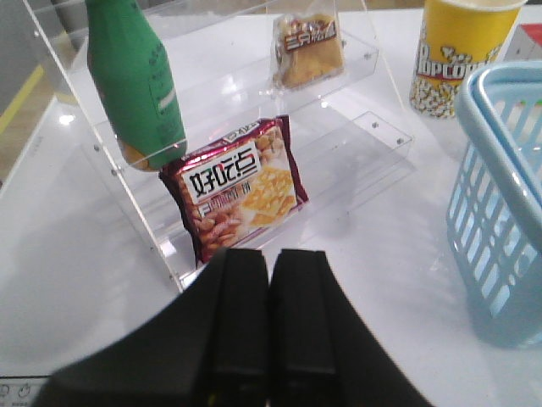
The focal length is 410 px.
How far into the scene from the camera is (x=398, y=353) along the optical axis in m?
0.39

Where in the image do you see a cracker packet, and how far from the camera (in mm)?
[239, 187], 414 mm

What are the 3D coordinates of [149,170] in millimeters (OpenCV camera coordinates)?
(-120, -14, 408)

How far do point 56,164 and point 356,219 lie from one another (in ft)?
1.34

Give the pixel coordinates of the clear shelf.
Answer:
(356, 127)

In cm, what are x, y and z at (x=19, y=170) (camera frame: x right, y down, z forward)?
(-34.0, -2.0, 56.6)

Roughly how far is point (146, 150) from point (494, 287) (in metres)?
0.34

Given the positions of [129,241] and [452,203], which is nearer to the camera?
[452,203]

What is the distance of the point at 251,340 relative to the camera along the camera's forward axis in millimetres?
77

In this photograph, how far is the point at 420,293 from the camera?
425 mm

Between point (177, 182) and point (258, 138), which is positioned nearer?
point (177, 182)

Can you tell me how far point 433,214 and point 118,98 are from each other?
366 mm

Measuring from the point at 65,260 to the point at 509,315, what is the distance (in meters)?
0.44

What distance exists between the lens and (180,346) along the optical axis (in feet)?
0.23

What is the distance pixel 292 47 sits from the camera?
45.0 cm

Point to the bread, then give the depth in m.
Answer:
(309,51), 0.463 m

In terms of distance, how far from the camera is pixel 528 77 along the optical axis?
1.244ft

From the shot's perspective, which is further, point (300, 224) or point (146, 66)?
point (300, 224)

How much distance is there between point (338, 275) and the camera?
441mm

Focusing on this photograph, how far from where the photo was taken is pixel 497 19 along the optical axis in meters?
0.49
